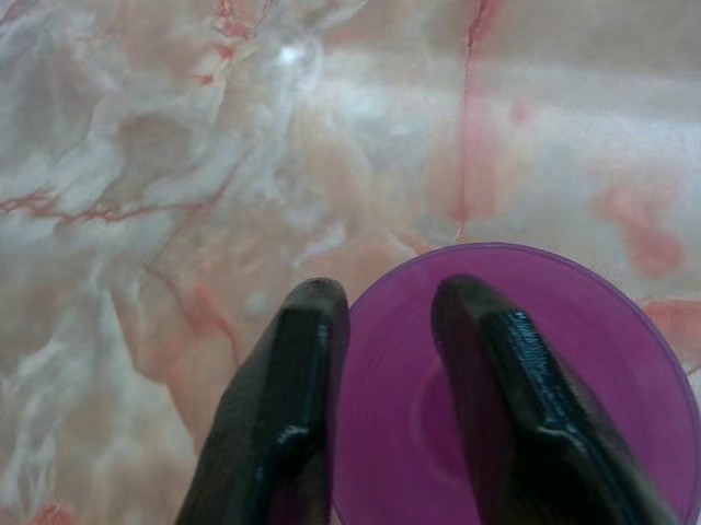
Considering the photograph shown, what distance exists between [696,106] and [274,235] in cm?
19.2

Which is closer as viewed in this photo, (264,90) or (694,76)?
(694,76)

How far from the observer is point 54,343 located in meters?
0.238

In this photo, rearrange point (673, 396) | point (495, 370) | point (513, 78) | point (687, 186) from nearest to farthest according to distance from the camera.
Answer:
point (495, 370), point (673, 396), point (687, 186), point (513, 78)

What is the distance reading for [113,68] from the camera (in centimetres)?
30.9

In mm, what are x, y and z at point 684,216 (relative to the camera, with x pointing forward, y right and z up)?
(167, 127, 18)

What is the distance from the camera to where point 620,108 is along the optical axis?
0.189 m

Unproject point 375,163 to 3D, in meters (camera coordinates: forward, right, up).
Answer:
(0.216, 0.011, 0.049)

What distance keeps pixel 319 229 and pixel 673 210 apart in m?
0.147

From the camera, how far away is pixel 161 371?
211mm

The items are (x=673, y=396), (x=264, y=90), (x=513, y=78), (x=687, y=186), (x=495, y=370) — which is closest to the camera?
(x=495, y=370)

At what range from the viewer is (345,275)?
0.200 meters

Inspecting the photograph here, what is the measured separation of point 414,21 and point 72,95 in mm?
247

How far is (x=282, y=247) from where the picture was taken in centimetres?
21.5

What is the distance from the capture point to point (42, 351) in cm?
23.8

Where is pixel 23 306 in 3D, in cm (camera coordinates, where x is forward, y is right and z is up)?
(25.5, -19.3, -2.6)

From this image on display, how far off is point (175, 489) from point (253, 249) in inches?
4.41

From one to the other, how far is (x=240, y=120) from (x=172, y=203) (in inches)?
2.43

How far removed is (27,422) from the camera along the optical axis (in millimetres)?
225

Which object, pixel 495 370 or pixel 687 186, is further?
pixel 687 186

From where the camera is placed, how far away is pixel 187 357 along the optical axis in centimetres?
20.9

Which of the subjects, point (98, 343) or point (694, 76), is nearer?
point (694, 76)

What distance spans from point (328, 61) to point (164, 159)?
112mm
